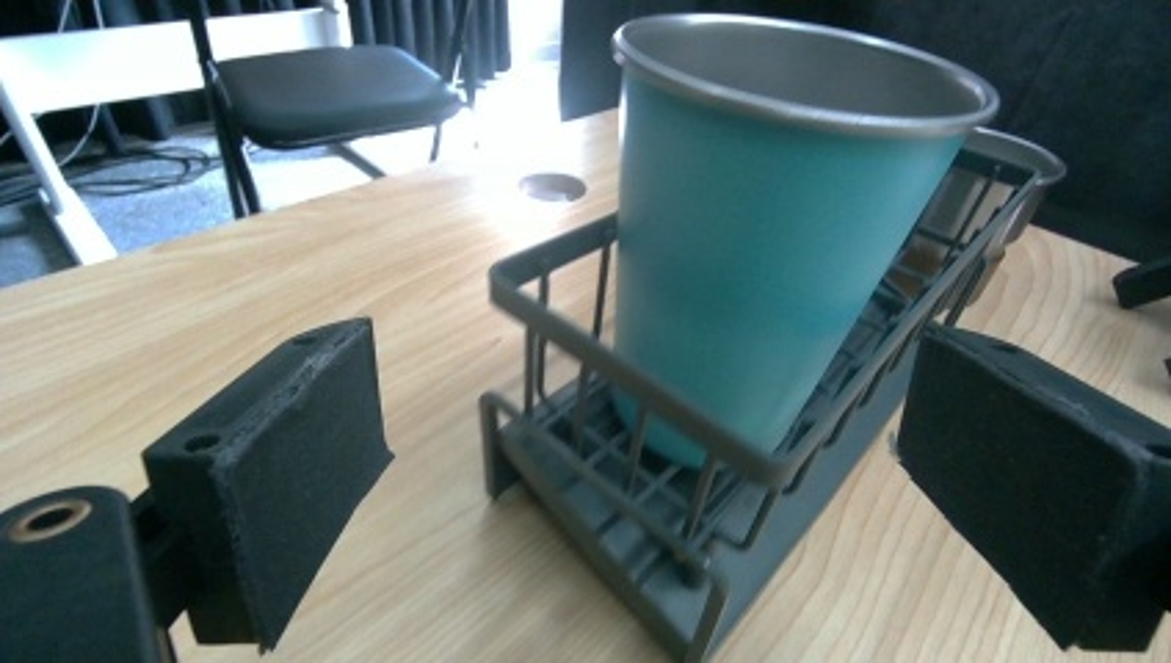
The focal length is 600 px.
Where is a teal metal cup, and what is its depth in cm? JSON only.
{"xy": [799, 122], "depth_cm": 10.8}
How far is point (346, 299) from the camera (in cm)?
31.4
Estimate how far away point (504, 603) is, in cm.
19.7
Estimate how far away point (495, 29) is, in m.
2.24
